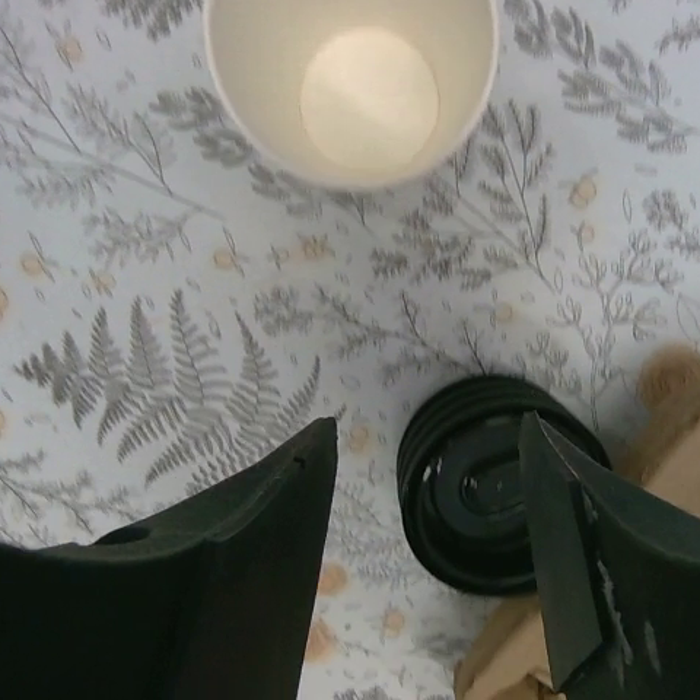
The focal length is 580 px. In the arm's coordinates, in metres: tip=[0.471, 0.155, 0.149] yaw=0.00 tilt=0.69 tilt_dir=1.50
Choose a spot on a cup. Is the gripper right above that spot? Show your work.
Cup: at (356, 94)
Where the gripper would land: (416, 346)
Gap right in the image ≈ -0.026 m
Gap up in the image ≈ 0.116 m
Image right, in the arm's axes = (cos(yaw), sin(yaw)) = (cos(0.00), sin(0.00)) = (1.000, 0.000)
Image up, in the arm's axes = (-sin(yaw), cos(yaw)) = (0.000, 1.000)
Move = gap right × image right + gap up × image up = -0.026 × (1.000, 0.000) + 0.116 × (0.000, 1.000) = (-0.026, 0.116) m
Target = tip + move = (0.471, 0.155) + (-0.026, 0.116) = (0.445, 0.271) m
Length of the move = √((-0.026)² + 0.116²) = 0.119 m
Lined up (within 0.02 m)? 0.119 ≥ 0.02, so no
